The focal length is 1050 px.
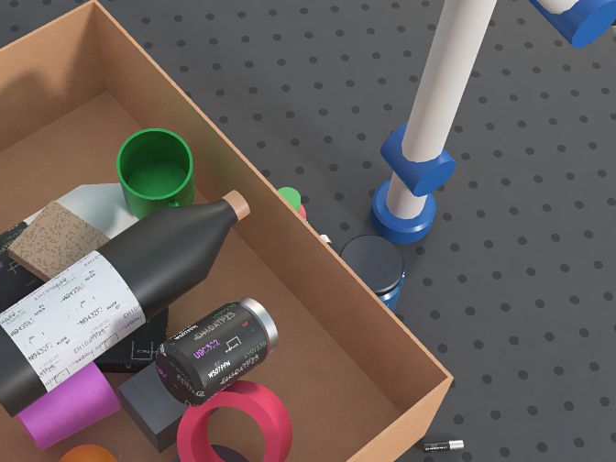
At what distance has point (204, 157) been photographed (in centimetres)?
121.0

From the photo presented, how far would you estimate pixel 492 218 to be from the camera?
51.50 inches

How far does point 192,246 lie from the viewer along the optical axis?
1040mm

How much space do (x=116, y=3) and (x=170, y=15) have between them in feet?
0.245

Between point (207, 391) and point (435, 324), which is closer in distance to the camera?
point (207, 391)

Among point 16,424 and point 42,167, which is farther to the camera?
point 42,167

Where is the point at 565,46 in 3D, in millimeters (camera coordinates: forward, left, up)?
(1457, -358, 257)

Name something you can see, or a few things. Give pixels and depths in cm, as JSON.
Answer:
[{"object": "battery", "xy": [443, 445], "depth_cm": 114.6}, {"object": "cup", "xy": [69, 407], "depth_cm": 107.1}, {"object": "bottle", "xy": [99, 300], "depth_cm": 100.3}, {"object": "mug", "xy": [155, 171], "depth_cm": 120.5}]

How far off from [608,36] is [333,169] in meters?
0.460

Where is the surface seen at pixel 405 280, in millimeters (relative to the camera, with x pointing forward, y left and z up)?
(1256, -117, -59)

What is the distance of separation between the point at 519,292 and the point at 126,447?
492mm

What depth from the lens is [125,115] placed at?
1.341 m

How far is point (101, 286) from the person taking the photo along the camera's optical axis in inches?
39.64

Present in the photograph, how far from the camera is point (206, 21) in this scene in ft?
4.698

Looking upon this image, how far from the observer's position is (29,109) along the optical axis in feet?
4.194

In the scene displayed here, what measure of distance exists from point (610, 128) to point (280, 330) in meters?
0.533

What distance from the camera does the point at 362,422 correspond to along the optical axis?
3.808ft

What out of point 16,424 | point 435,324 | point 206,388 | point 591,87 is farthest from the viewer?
point 591,87
